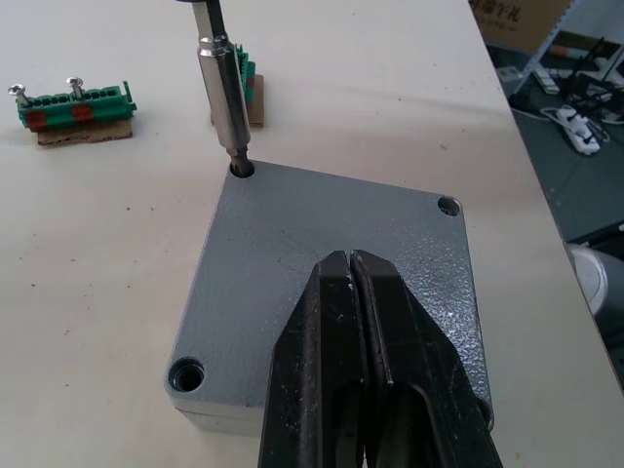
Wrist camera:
(1) depth of the lid @ (x=322, y=224)
(Unit: m) Leave out the unit.
Solution: 0.112
(2) Tell me the distance from the camera to pixel (x=246, y=339). (Unit: m) Leave out the unit.
Solution: 0.092
(3) What distance is pixel (x=174, y=399) from the camera at? (Unit: m) Leave out the unit.
Solution: 0.084
(4) Which is farther away in this picture, pixel (x=451, y=199) or pixel (x=53, y=297)?
Solution: pixel (x=53, y=297)
(5) In this picture, how far from the camera is pixel (x=45, y=343)? (Unit: m) Leave out the unit.
Solution: 0.136
